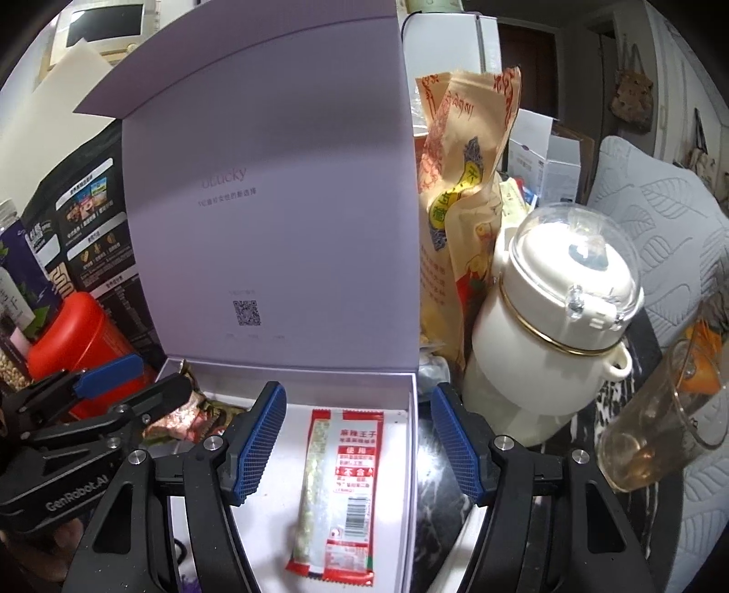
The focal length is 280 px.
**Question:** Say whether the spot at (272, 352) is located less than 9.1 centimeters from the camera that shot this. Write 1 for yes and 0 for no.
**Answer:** 0

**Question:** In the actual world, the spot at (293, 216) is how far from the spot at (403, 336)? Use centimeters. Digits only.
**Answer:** 9.5

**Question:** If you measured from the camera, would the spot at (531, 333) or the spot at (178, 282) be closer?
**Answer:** spot at (531, 333)

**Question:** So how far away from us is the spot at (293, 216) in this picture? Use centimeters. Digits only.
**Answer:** 14.7

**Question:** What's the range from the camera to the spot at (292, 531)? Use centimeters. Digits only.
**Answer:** 15.2

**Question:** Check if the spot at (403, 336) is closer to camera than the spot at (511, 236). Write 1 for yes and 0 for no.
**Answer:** 0

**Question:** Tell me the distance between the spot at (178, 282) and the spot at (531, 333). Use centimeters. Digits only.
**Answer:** 22.7

